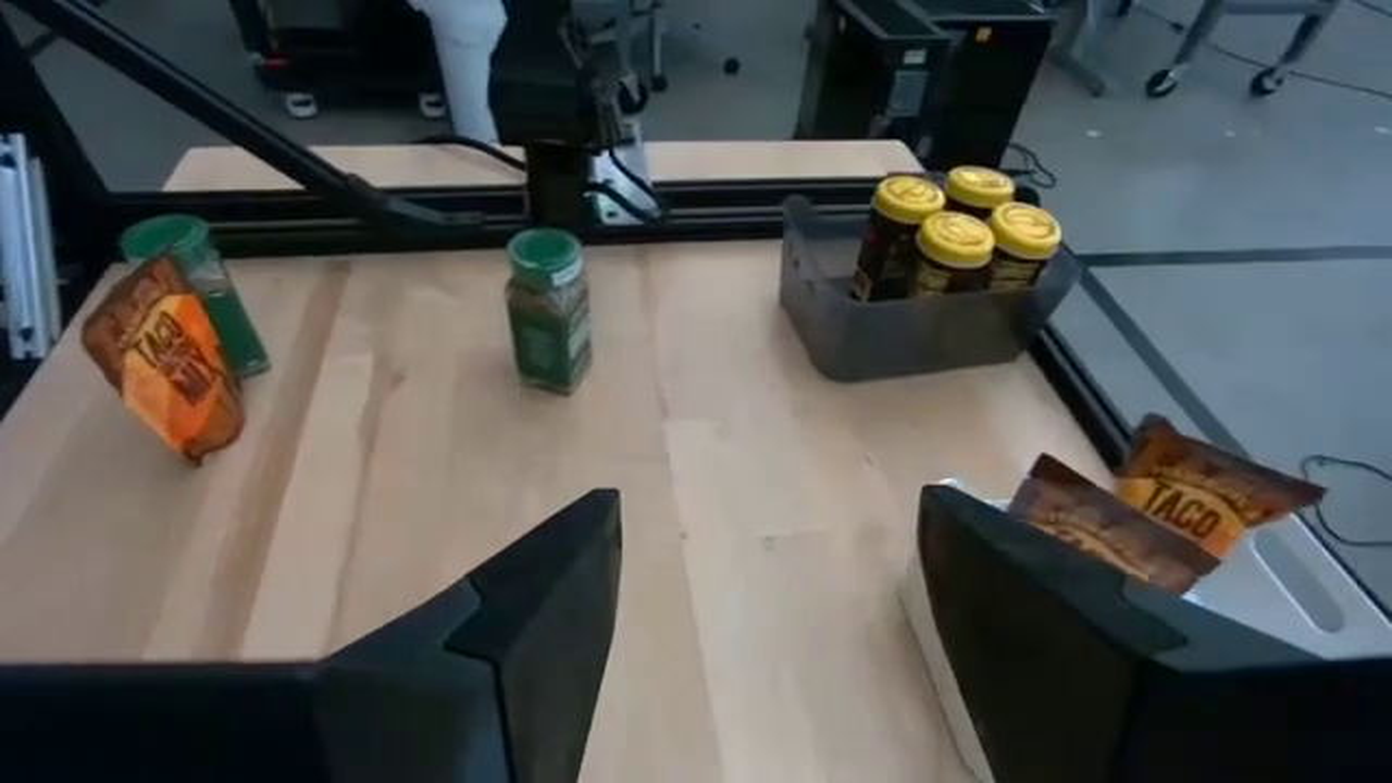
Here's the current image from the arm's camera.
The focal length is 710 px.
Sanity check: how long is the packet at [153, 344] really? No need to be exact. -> 112mm
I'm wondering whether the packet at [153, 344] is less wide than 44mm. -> no
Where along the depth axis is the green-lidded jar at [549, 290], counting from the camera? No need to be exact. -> 432mm
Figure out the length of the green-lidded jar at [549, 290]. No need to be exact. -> 112mm
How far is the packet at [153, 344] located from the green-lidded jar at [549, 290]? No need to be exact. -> 221mm
